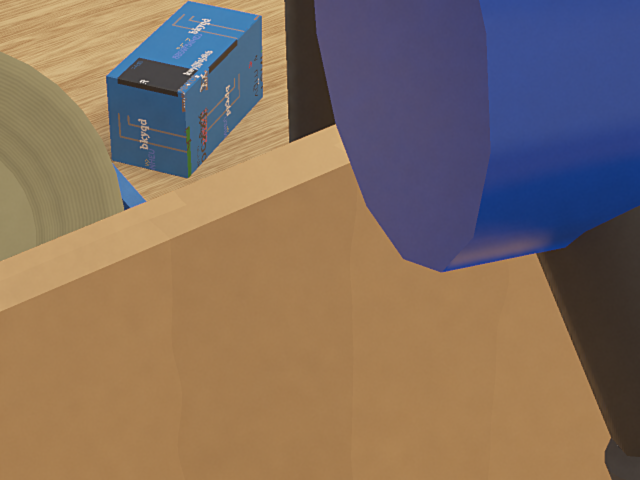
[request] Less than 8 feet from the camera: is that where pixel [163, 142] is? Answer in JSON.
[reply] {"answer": true}
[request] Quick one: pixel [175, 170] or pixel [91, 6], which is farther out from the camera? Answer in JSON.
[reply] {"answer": "pixel [91, 6]"}
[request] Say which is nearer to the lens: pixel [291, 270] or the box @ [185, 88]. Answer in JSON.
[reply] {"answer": "pixel [291, 270]"}
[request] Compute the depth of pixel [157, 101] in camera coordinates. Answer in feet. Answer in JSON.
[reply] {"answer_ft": 4.1}
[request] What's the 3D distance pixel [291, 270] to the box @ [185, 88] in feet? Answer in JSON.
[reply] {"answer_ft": 2.5}
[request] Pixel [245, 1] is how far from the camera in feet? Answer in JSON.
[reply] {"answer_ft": 5.0}
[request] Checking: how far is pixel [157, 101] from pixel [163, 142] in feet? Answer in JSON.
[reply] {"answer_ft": 0.1}
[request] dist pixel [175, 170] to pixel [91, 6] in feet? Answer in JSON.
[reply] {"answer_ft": 1.0}
